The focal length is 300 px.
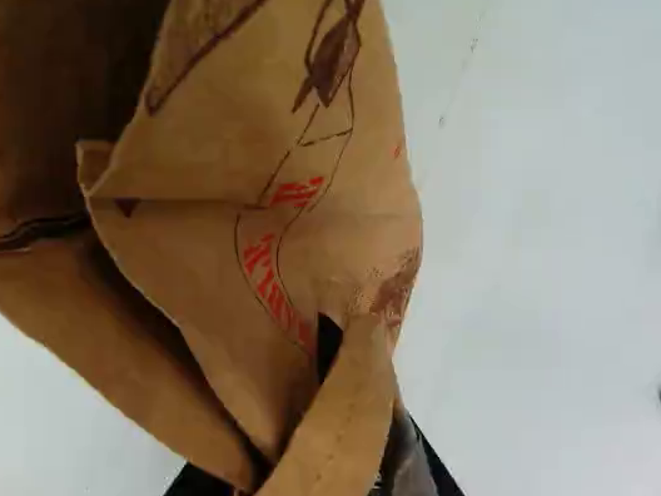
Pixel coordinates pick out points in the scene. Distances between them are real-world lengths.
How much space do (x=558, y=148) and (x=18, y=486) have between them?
65.74 inches

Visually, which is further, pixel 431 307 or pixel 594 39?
pixel 594 39

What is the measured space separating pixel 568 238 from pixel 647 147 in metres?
0.35

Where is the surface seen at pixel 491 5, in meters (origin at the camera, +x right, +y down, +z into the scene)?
(0.432, -0.652, 0.880)

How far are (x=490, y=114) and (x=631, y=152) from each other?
0.40m

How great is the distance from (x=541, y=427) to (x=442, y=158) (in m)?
0.73

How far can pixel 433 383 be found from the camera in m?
0.74

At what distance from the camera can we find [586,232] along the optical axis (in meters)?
0.81

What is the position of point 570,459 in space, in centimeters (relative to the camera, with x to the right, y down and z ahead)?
(61.0, 53.5, 72.0)

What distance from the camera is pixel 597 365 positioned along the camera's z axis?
2.491 feet

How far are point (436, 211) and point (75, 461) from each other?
3.717ft

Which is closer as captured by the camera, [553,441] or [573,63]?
[553,441]

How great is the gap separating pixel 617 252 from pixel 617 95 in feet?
1.40

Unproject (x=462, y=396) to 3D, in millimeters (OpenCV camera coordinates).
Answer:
(334, 377, 738)

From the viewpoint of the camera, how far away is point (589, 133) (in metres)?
0.85

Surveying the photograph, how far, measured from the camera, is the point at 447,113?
83.5 centimetres

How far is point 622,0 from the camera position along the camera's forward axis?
90.5 centimetres

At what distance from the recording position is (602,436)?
731mm

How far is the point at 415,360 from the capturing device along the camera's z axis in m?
0.75

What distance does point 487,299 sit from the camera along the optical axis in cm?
77.7
